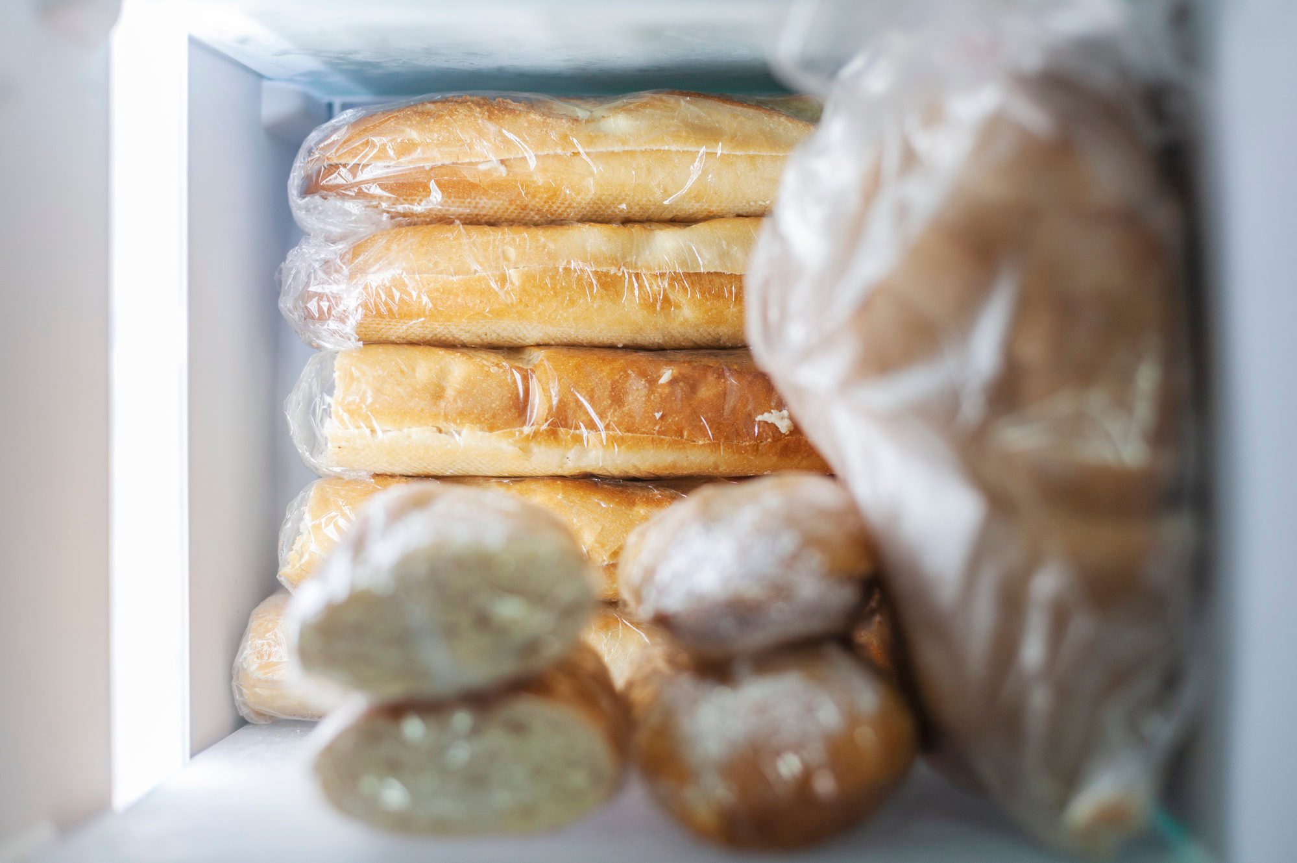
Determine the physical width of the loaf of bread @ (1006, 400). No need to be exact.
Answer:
About 0.14 m, judging by the image.
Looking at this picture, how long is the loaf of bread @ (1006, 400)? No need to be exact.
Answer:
around 0.31 m
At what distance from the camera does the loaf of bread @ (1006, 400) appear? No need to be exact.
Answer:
0.39 m, roughly.
